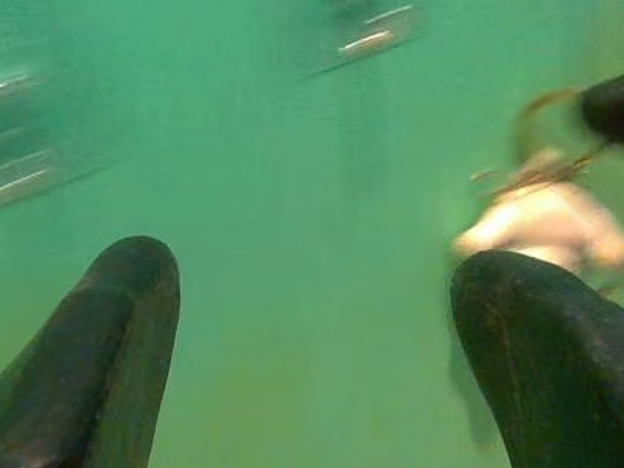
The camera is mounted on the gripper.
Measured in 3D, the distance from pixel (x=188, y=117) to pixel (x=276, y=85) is 0.030 meters.
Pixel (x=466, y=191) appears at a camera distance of 0.248 meters.
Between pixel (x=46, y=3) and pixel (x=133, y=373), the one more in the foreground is pixel (x=133, y=373).
